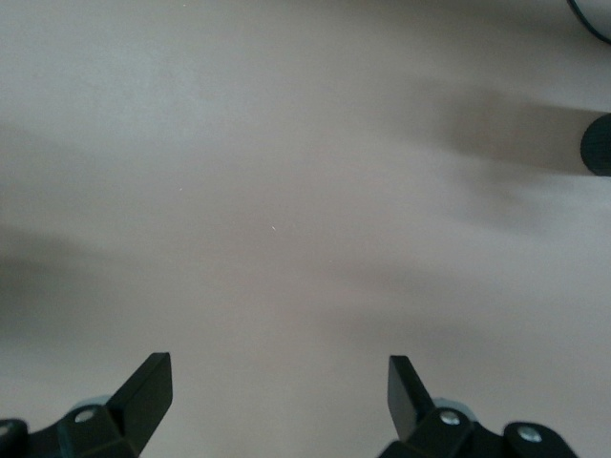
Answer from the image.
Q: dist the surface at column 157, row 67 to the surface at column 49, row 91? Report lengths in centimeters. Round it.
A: Close to 16 cm.
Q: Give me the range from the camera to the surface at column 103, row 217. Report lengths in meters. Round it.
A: Approximately 0.55 m.
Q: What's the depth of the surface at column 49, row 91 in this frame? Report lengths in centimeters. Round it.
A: I'd estimate 52 cm.
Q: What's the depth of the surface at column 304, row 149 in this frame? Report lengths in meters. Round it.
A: I'd estimate 0.55 m.
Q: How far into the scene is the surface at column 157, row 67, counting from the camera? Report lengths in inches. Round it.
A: About 21 in from the camera.
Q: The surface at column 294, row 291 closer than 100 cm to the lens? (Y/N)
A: Y
